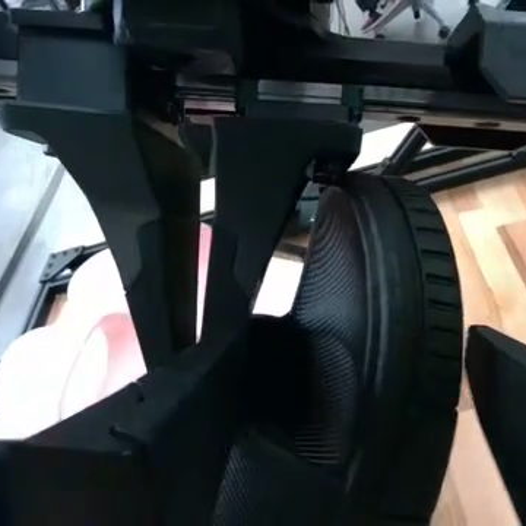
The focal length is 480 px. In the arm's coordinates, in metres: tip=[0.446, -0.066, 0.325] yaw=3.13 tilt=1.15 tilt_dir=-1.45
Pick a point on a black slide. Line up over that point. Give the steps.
Black slide: at (379, 329)
Where the gripper would land: (365, 350)
Offset right in the picture ≈ 0.005 m
Offset up in the picture ≈ -0.001 m
Picture right, in the arm's axes = (cos(yaw), sin(yaw)) = (cos(3.13), sin(3.13)) = (-1.000, 0.012)
Picture up, in the arm's axes = (-sin(yaw), cos(yaw)) = (-0.012, -1.000)
Move = offset right · picture right + offset up · picture up = 0.005 · (-1.000, 0.012) + (-0.001) · (-0.012, -1.000) = (-0.005, 0.001) m
Goal = tip + move = (0.446, -0.066) + (-0.005, 0.001) = (0.441, -0.065) m
Length of the move = √((-0.005)² + 0.001²) = 0.005 m
Lined up to begin with (within 0.02 m)? 0.005 < 0.02, so yes
